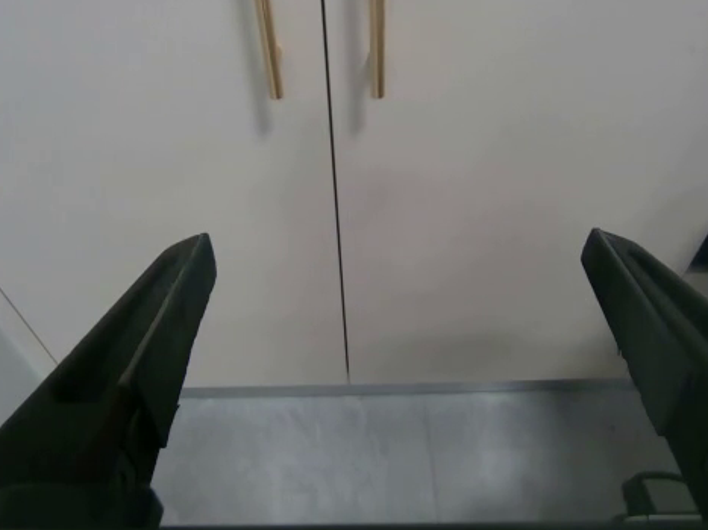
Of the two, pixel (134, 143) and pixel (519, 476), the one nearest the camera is pixel (134, 143).
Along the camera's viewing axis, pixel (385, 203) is 50.3 cm out.
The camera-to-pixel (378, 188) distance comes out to 48.9 cm.
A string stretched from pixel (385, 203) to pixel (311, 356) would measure 27.3 cm.
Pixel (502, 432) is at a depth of 79.9 cm.
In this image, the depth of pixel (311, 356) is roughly 68.0 cm.
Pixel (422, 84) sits 41.6 cm from the camera.
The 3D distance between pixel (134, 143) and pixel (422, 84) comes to 25.7 cm.
